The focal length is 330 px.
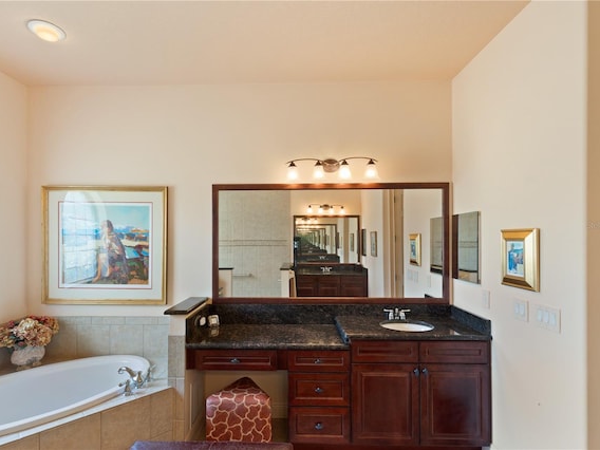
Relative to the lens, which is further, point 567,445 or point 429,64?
point 429,64

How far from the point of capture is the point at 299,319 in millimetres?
2736

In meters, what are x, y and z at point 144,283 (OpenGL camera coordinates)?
(-1.29, -0.49, -2.68)

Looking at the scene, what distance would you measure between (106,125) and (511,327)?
130 inches

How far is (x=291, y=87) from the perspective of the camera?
2734mm

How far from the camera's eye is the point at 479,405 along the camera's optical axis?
224cm

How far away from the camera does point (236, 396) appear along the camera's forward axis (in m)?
2.21

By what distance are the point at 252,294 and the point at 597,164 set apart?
7.44ft

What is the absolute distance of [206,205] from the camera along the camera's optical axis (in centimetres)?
272

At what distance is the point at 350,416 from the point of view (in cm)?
220

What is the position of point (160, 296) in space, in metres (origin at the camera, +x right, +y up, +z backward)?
(-1.16, -0.59, -2.69)

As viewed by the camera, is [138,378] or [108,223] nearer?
[138,378]

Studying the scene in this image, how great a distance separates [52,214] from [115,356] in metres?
1.29

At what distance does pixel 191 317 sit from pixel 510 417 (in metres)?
2.11

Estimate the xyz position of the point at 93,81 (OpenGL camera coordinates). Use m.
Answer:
(-1.68, 1.16, -2.62)

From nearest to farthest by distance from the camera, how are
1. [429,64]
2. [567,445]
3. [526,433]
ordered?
[567,445] < [526,433] < [429,64]

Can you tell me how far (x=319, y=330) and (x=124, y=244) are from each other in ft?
5.71

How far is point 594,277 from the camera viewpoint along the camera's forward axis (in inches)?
60.2

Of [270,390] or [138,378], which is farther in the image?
[270,390]

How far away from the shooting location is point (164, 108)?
2712 millimetres

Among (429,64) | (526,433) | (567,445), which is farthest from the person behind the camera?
(429,64)

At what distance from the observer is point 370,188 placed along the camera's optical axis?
2756mm

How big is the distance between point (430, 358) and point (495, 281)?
0.66 meters
